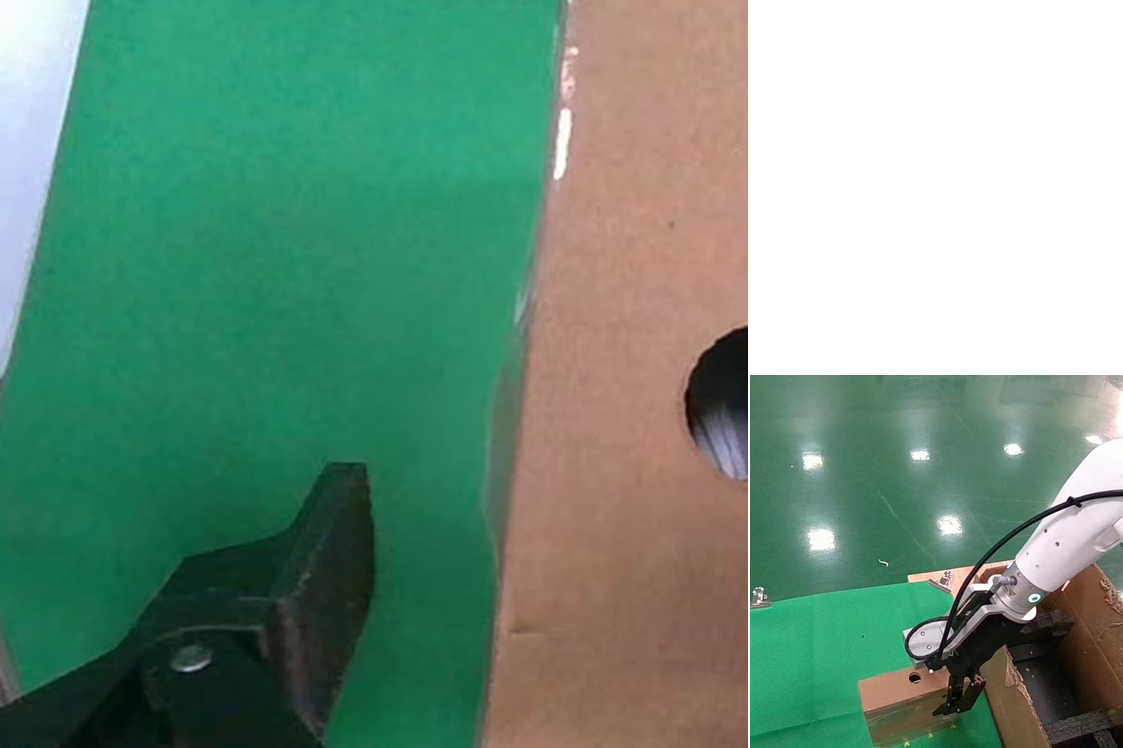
**Question:** Depth of the surface at (418, 454) from the viewer, in centimetres?
**Answer:** approximately 36.1 centimeters

**Question:** For this photo, is the surface at (145, 109) or the surface at (619, 664) closer to the camera?
**Answer:** the surface at (619, 664)

**Question:** Find the depth of the surface at (219, 636). [centimetres]
**Answer:** approximately 11.5 centimeters

**Question:** Work out how far the surface at (49, 485) is from the camera's viewpoint. [centimetres]
**Answer:** approximately 39.4 centimeters

**Question:** what depth is the surface at (149, 289) at
[centimetres]
**Answer:** approximately 38.9 centimeters

**Question:** Would you say the surface at (353, 447) sits under 70 centimeters away from the camera? Write 1 for yes and 0 for no.
**Answer:** 1

